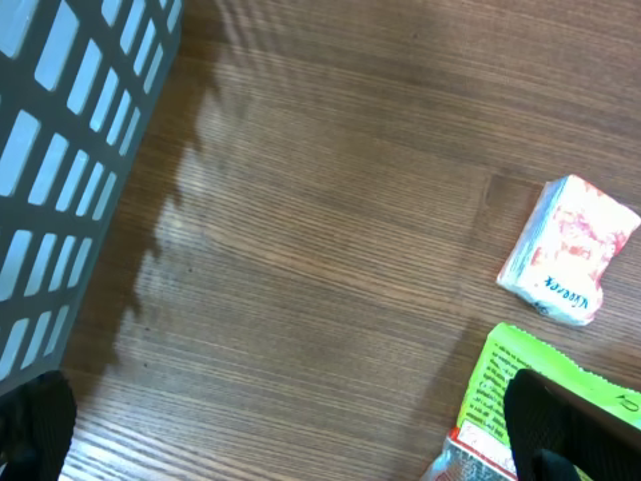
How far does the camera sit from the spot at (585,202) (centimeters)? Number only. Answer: 25.8
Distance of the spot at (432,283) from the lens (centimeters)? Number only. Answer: 27.9
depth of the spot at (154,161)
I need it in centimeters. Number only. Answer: 27.3
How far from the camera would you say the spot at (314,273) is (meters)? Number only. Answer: 0.274
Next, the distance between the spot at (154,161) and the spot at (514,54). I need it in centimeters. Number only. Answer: 24.8
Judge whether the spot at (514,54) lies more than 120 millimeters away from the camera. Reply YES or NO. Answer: YES
